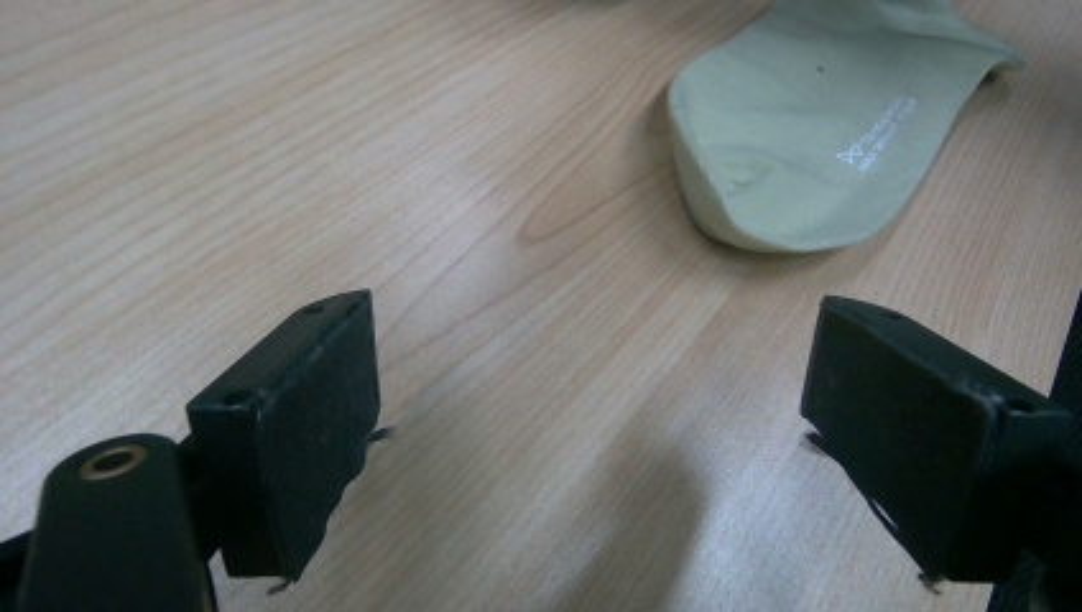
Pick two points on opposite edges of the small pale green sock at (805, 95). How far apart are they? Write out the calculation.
Real size ≈ 7.9 cm
Opposite edges: (736, 38), (914, 187)
Size in the image = √((914 − 736)² + (187 − 38)²) = 232 px
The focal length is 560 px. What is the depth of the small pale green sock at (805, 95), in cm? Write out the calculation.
Depth = focal length × real size / size in the image = 560 × 7.9 / 232 = 19.1 cm
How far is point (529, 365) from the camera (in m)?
0.121
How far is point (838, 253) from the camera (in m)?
0.154
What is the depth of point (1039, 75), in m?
0.225
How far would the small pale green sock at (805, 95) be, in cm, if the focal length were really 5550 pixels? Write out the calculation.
Depth = focal length × real size / size in the image = 5550 × 7.9 / 232 = 189.0 cm
